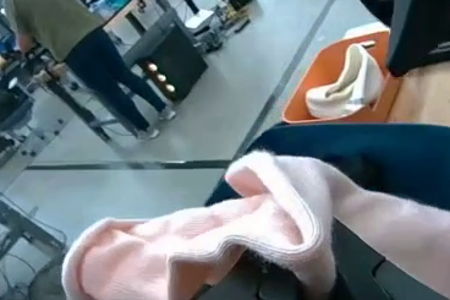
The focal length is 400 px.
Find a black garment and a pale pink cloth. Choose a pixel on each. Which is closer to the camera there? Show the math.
Black garment: pixel (94, 61), depth ≈ 290.9 cm
Pale pink cloth: pixel (141, 263), depth ≈ 9.9 cm
Compare the depths: 9.9 < 290.9
Closer to the camera: pale pink cloth
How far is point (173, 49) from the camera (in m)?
3.514
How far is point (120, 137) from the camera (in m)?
3.747
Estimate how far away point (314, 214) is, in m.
0.079
